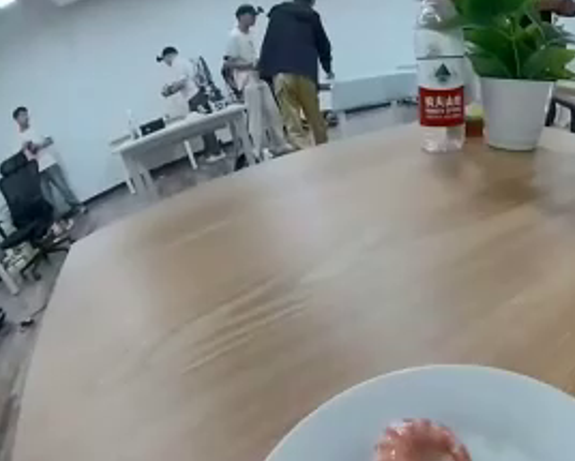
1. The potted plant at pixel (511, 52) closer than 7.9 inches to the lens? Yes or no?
no
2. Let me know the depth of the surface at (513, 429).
The depth is 3.5 inches.
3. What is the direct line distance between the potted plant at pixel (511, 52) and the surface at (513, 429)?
Looks like 17.7 inches.
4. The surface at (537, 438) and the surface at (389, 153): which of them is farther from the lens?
Looks like the surface at (389, 153).
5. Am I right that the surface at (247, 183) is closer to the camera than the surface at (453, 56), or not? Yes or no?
no
